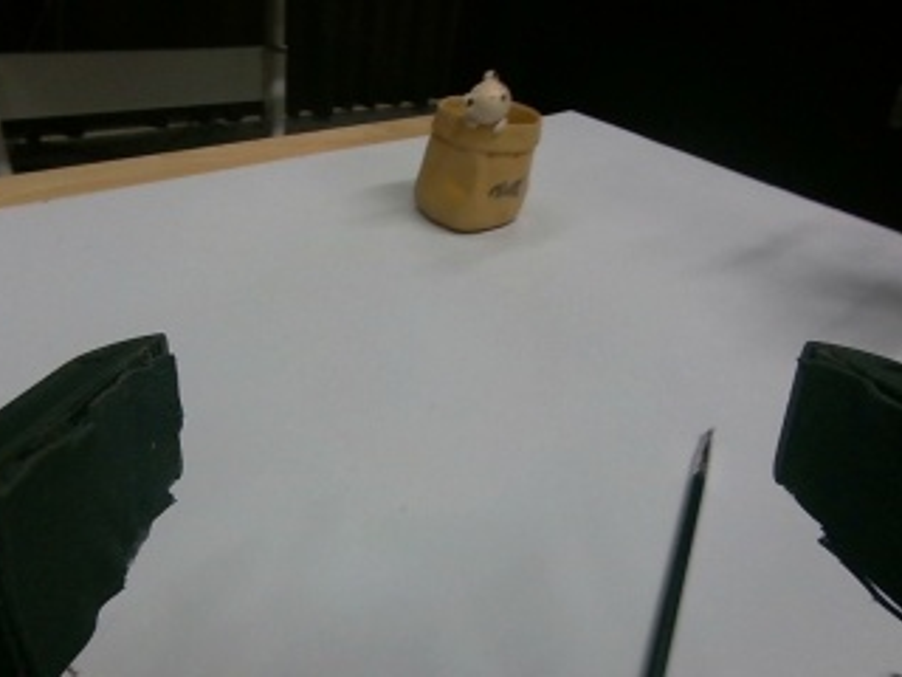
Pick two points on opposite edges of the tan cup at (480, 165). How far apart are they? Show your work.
Actual size: about 7.1 cm
Endpoints: (427, 154), (527, 175)
Apparent size = sqrt((527 - 427)^2 + (175 - 154)^2) = 102 px
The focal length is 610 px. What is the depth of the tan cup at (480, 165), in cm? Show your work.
Distance = focal length * actual size / apparent size = 610 * 7.1 / 102 = 42.5 cm
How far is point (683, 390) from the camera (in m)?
0.321
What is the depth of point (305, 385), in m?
0.281
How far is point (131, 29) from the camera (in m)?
1.875
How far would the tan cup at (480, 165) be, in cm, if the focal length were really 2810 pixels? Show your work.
Distance = focal length * actual size / apparent size = 2810 * 7.1 / 102 = 195.6 cm
